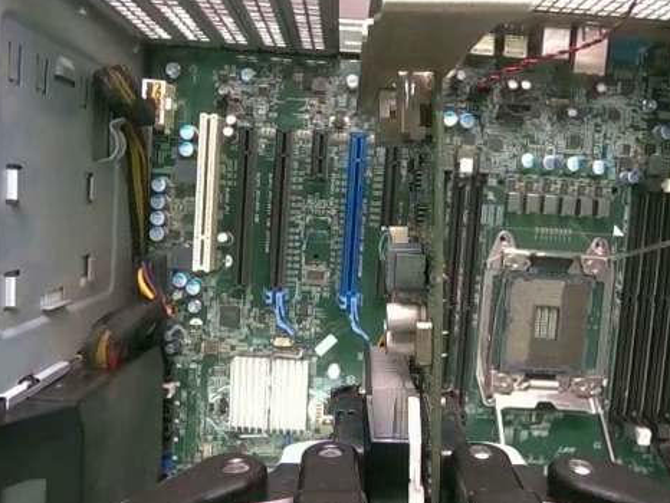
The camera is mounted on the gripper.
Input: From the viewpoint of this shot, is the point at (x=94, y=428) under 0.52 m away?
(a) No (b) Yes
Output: b
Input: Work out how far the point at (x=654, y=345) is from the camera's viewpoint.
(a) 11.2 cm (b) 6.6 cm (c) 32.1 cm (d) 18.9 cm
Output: c
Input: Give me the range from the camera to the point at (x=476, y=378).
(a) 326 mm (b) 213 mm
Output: a
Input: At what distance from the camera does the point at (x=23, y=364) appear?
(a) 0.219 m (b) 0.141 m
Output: a
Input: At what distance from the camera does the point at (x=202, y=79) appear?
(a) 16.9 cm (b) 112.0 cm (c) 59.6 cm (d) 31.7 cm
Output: d
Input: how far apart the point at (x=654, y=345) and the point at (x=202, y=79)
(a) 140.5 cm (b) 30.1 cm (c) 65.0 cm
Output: b
